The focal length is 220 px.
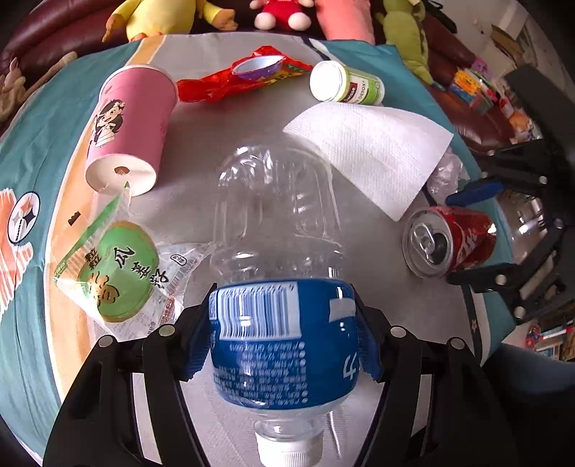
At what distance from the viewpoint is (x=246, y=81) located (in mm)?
196

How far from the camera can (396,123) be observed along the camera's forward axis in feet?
0.558

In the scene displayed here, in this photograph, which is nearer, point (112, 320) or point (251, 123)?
point (112, 320)

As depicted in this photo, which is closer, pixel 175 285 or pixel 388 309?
pixel 175 285

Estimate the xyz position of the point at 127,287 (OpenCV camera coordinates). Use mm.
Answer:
(-68, 24, 79)

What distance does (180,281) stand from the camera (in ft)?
0.313

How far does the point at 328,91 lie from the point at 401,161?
0.113 metres

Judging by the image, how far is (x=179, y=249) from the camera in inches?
3.94

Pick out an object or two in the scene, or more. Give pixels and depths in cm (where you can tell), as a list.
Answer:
- grey table mat [201, 119]: 18.0 cm
- empty clear plastic water bottle [277, 223]

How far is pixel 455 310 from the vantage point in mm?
153

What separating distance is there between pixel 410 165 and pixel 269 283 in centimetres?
16.6

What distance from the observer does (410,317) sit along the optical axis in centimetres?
14.2

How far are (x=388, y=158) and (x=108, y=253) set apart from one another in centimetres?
20.9

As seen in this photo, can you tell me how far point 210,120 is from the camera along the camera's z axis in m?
0.181

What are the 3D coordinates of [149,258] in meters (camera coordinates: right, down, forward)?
(-0.059, 0.011, 0.086)

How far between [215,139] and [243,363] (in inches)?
6.66

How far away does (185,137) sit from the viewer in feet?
0.548
